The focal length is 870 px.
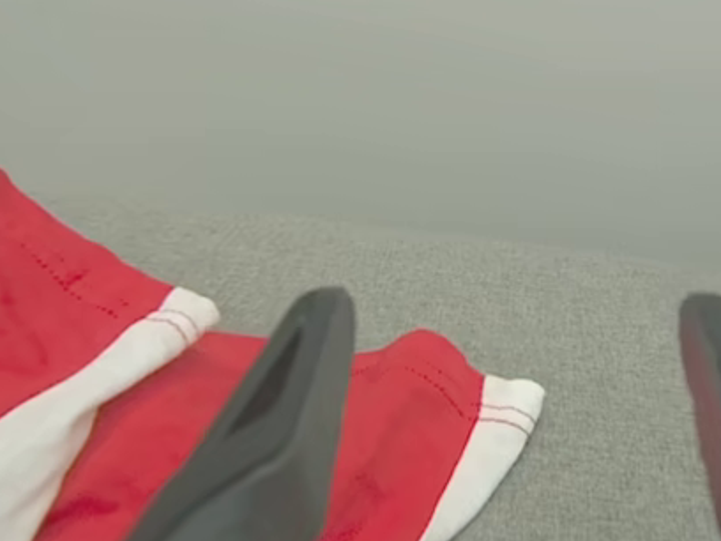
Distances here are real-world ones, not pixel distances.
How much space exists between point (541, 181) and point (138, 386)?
1.572ft

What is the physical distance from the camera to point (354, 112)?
676mm

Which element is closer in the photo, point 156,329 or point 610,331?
point 156,329

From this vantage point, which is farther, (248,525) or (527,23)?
(527,23)

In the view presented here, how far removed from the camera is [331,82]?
0.668 meters

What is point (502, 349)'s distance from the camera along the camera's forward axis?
0.310 metres

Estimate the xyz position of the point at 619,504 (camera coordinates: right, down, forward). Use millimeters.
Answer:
(73, 68, 241)

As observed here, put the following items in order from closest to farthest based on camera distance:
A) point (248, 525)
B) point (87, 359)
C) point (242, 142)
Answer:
point (248, 525)
point (87, 359)
point (242, 142)

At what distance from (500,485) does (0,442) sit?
0.414 ft

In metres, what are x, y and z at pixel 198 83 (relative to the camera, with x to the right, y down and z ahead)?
(-0.120, -0.141, 0.695)

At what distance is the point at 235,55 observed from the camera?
0.676m

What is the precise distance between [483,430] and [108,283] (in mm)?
114

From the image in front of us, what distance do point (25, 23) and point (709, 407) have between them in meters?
0.707

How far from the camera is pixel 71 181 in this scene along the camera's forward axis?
2.532 ft

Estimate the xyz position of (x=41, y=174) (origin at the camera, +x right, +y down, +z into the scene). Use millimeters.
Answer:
(-255, -79, 771)

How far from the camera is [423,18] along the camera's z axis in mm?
624

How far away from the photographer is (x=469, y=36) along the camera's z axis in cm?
62.1

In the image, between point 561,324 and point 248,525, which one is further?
point 561,324

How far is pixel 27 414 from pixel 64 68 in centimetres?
55.0

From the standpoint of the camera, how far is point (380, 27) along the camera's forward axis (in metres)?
0.635

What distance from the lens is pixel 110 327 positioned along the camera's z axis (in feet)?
0.827

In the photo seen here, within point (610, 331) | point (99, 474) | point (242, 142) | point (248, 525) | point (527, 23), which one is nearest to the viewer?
point (248, 525)

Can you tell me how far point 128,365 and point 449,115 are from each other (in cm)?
46.0
